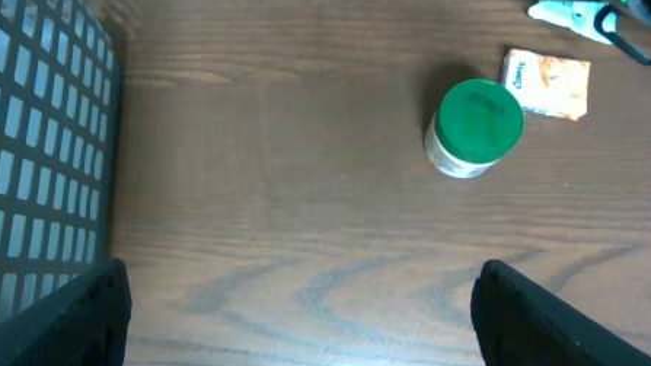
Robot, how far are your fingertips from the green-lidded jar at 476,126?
Approx. 31 cm
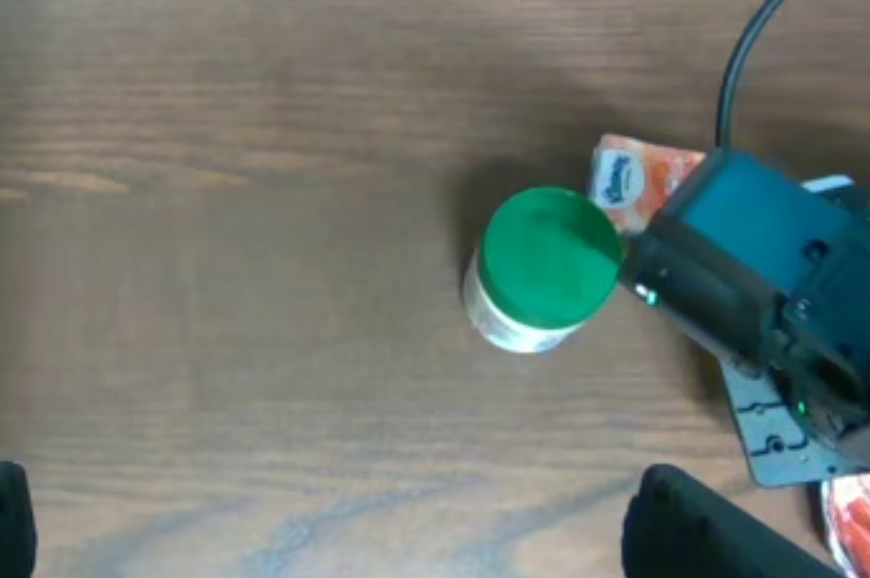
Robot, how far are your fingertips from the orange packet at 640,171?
Approx. 41 cm
